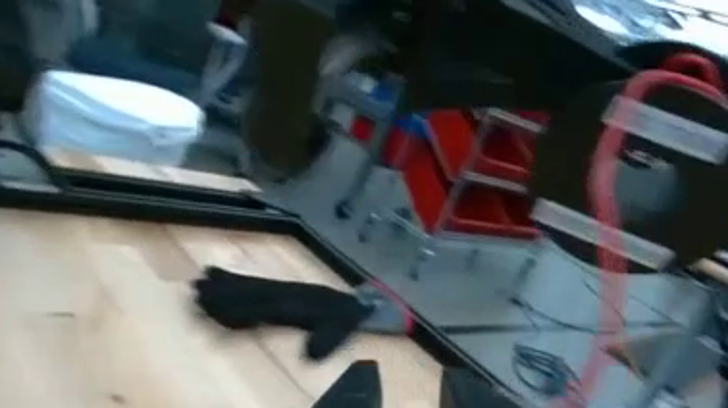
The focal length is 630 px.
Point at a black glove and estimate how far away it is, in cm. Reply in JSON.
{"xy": [245, 301], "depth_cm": 53.1}
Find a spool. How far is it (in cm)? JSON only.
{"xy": [690, 174], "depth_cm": 18.0}
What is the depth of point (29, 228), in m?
0.53
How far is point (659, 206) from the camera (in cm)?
19.0
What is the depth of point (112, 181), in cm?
64.5
